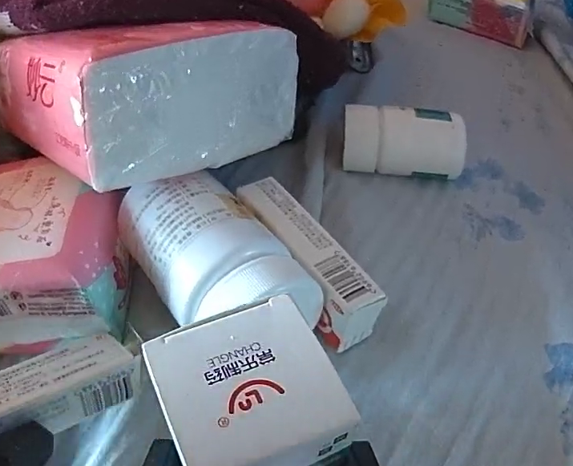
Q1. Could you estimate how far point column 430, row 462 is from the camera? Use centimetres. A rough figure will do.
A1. 15

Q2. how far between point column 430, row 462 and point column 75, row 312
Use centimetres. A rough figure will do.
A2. 13

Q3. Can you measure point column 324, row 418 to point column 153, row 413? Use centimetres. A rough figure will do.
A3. 8

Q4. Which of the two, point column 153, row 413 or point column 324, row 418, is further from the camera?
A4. point column 153, row 413

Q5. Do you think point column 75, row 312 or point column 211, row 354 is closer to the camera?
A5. point column 211, row 354

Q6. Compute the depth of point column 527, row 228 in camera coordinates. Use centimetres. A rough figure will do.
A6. 22

